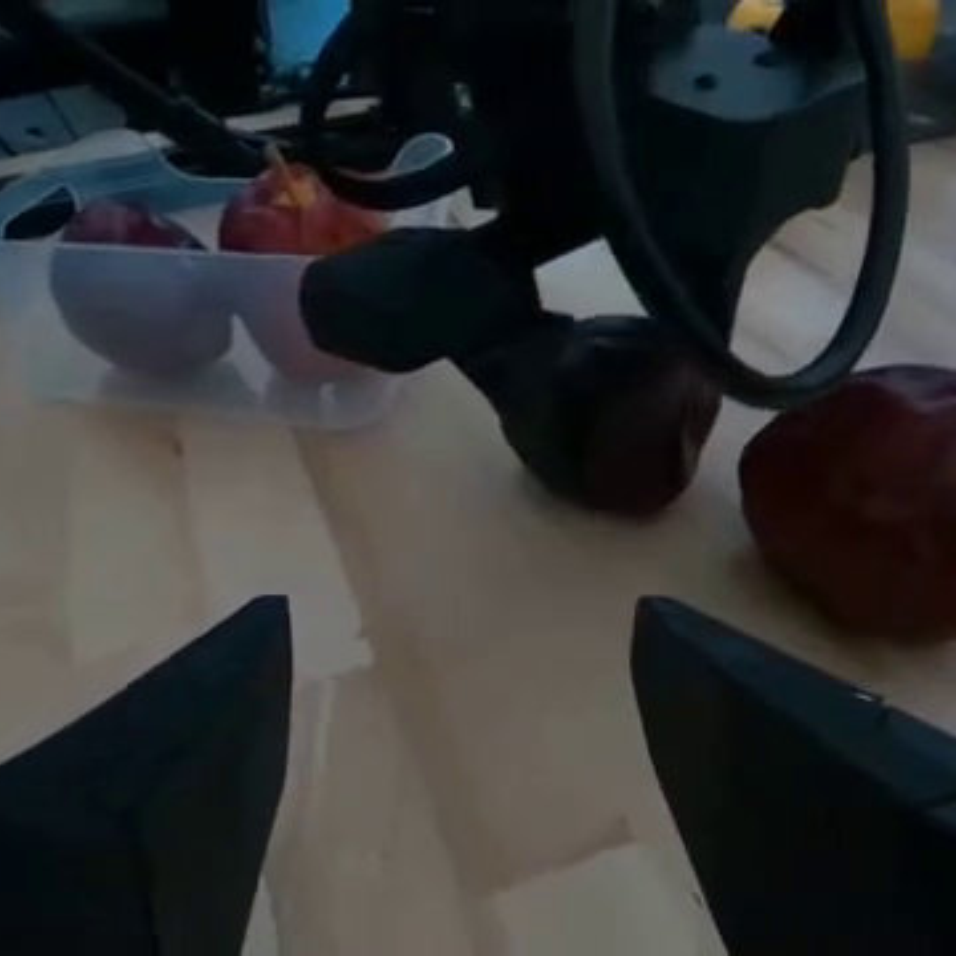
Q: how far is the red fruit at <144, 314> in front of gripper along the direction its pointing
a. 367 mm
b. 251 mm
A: b
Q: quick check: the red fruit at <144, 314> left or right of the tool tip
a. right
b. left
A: b
